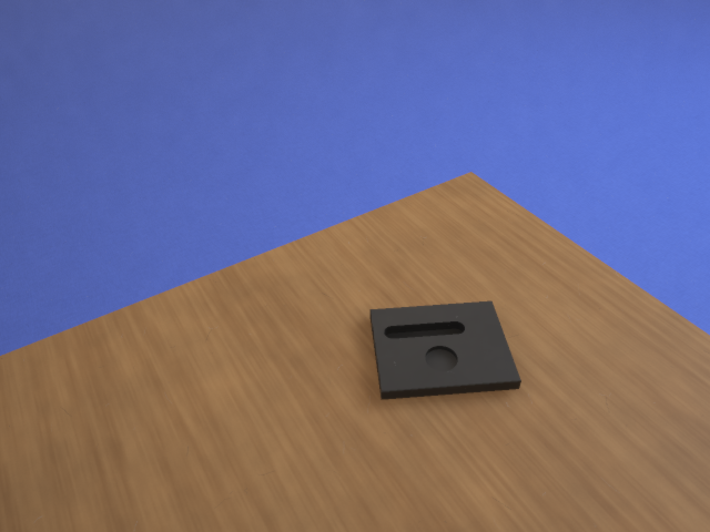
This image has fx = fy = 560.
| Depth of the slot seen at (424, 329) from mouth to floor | 0.8 cm |
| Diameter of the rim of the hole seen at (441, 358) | 2.3 cm |
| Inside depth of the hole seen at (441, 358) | 0.4 cm |
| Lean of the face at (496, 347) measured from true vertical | 90 deg |
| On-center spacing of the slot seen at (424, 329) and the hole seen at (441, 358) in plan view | 2.9 cm |
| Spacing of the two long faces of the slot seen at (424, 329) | 1.3 cm |
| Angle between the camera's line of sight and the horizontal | 42 deg |
